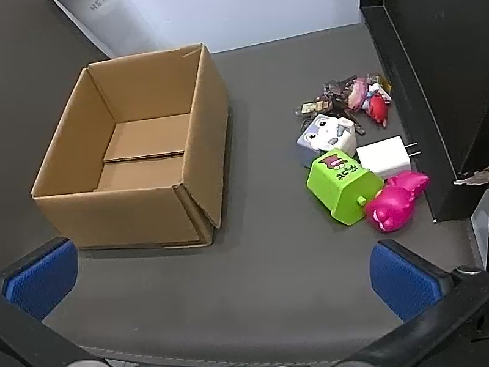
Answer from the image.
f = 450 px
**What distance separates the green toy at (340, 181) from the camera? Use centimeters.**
Its depth is about 37 cm.

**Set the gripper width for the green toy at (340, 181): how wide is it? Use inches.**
About 2 in across.

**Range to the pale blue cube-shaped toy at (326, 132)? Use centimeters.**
44 cm from the camera.

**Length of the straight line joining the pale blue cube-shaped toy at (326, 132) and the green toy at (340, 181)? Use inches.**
About 3 in, straight-line.

